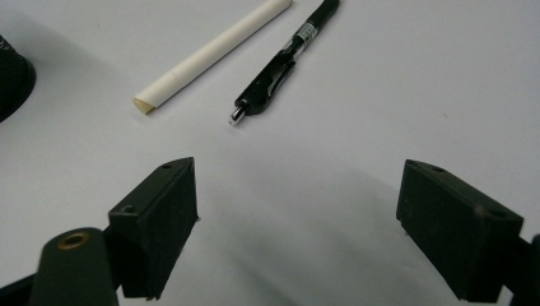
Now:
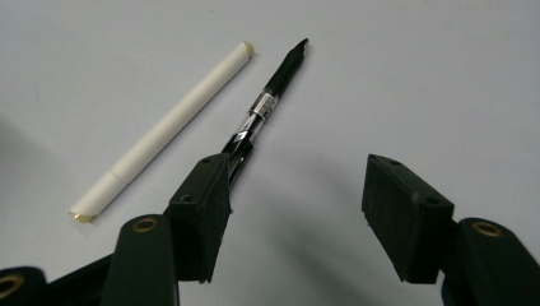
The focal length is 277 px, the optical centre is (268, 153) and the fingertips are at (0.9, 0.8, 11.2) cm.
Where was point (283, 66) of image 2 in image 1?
[323, 5]
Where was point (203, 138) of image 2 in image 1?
[249, 59]
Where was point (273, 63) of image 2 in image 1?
[312, 6]
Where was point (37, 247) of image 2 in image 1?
[100, 131]
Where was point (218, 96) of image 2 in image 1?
[262, 30]
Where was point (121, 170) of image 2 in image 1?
[180, 72]
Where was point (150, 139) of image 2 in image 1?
[205, 53]
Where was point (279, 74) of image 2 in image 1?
[319, 11]
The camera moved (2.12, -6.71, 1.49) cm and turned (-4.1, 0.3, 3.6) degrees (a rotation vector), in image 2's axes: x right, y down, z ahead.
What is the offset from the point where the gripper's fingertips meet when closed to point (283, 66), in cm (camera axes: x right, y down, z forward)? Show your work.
Same point in image 1: (323, 5)
Lens distortion: small
With the camera's turn undone = (323, 5) rotated by (4.1, -0.3, -3.6) degrees = (313, -25)
Parallax in y = -25 - 66 = -91 px
Pixels from centre = -25 - 153 = -178 px
Depth = (focal length * move down - pixels from centre * move ahead) / parallax = (277 * (-6.71) - (-178) * 1.49) / (-91) = (-1858.67 - (-265.22)) / (-91) = -1593.45 / (-91) = 17.5 cm
Right of the camera = (x - centre x) * depth / focal length = (283 - 268) * 17.5 / 277 = 0.9 cm
Down from the camera = (y - centre y) * depth / focal length = (66 - 153) * 17.5 / 277 = -5.5 cm
Offset = (right, down, depth) - fingertips = (0.9, -5.5, 17.5) - (0.9, 0.8, 11.2) = (0.0, -6.3, 6.3) cm
Is that point where the fingertips would close? no
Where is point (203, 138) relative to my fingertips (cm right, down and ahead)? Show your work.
Same point in image 1: (249, 59)
Lens distortion: small
With the camera's turn undone = (249, 59) rotated by (4.1, -0.3, -3.6) degrees = (240, 38)
Parallax in y = 38 - 138 = -100 px
Pixels from centre = 38 - 153 = -115 px
Depth = (focal length * move down - pixels from centre * move ahead) / parallax = (277 * (-6.71) - (-115) * 1.49) / (-100) = (-1858.67 - (-171.35)) / (-100) = -1687.32 / (-100) = 16.9 cm
Right of the camera = (x - centre x) * depth / focal length = (203 - 268) * 16.9 / 277 = -4.0 cm
Down from the camera = (y - centre y) * depth / focal length = (138 - 153) * 16.9 / 277 = -0.9 cm
Offset = (right, down, depth) - fingertips = (-4.0, -0.9, 16.9) - (0.9, 0.8, 11.2) = (-4.9, -1.7, 5.7) cm
Is that point where the fingertips would close? no
